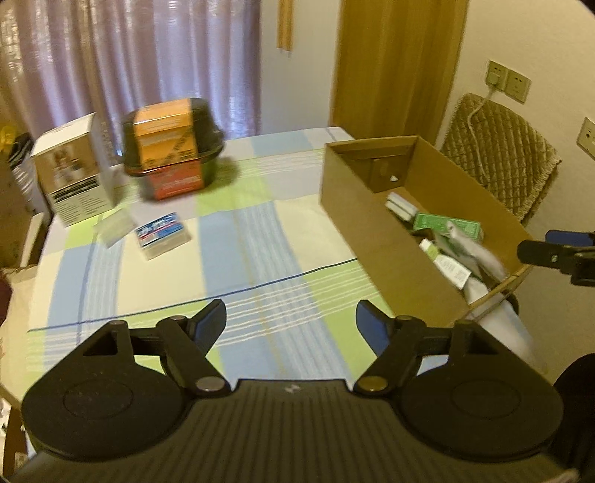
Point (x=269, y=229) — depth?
about 0.472 m
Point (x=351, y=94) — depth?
about 0.714 m
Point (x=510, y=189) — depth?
about 0.633 m
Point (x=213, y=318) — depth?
about 0.121 m
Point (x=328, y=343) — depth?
about 0.334 m
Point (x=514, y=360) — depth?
about 0.055 m
